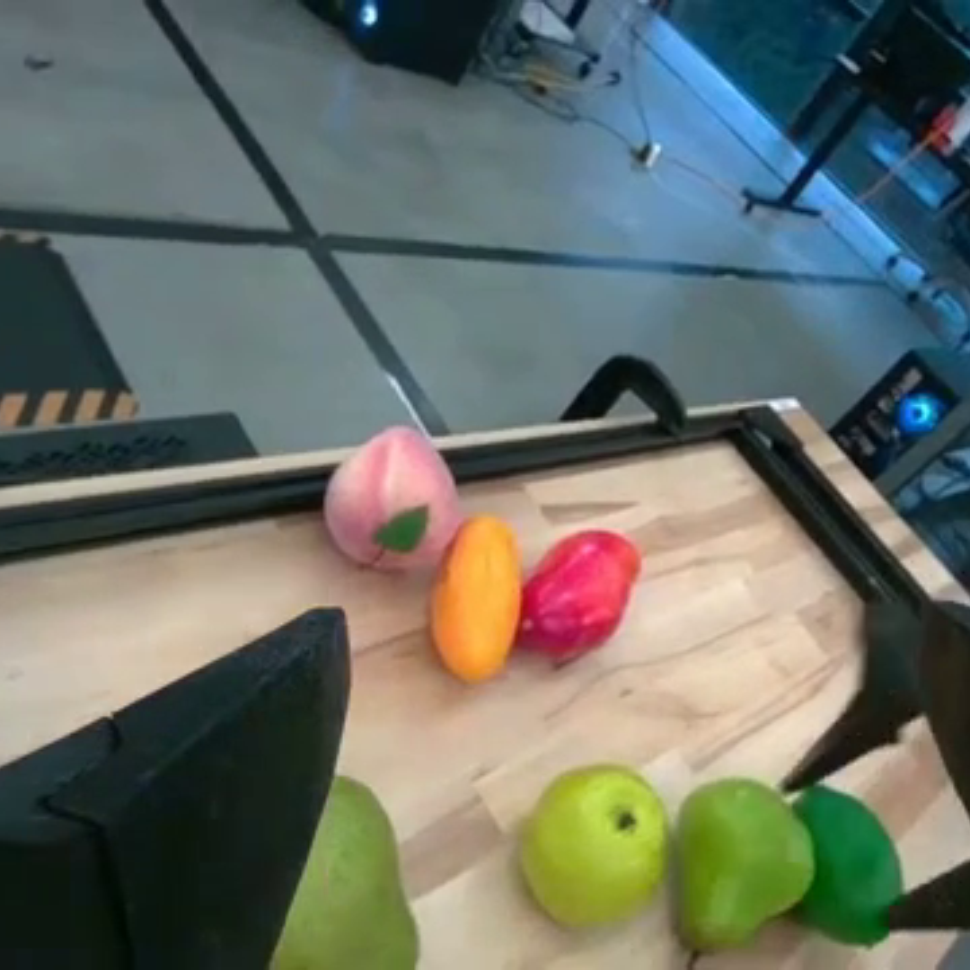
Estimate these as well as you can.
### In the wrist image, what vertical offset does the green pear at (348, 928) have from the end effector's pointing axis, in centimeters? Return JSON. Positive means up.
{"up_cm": -21.1}

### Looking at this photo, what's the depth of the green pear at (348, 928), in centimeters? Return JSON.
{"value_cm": 32.8}

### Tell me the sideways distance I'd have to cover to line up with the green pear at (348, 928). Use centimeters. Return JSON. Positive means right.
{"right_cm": -8.8}

